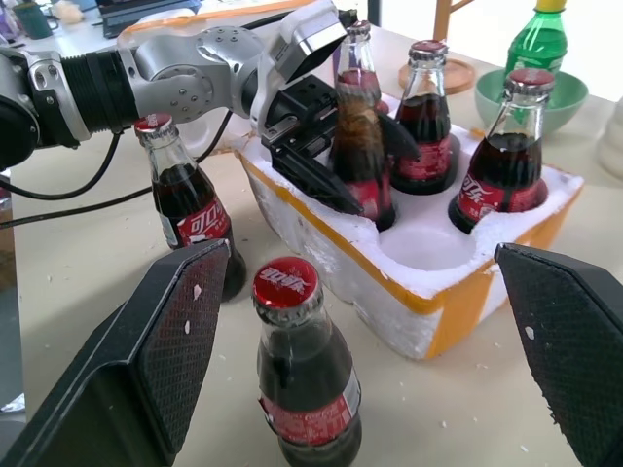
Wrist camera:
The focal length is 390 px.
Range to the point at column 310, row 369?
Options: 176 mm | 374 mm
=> 176 mm
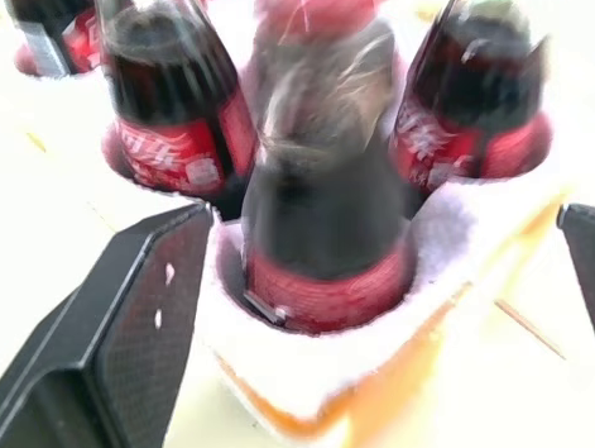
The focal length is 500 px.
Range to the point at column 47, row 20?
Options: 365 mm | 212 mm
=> 212 mm
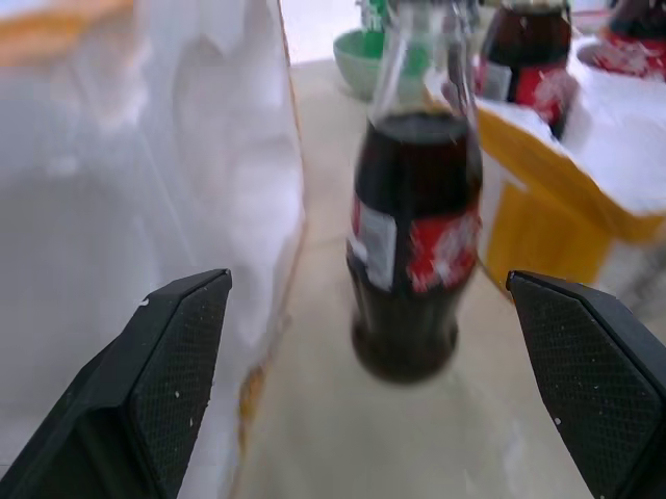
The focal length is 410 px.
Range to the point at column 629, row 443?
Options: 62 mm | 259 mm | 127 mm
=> 62 mm
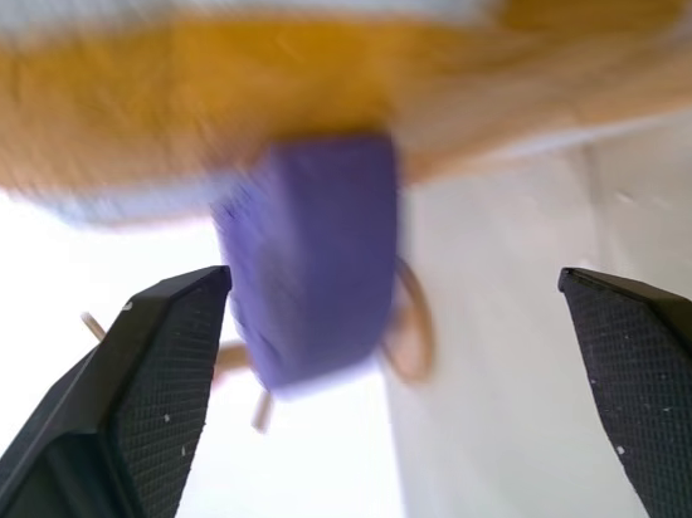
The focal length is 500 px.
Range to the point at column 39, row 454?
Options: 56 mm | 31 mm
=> 56 mm
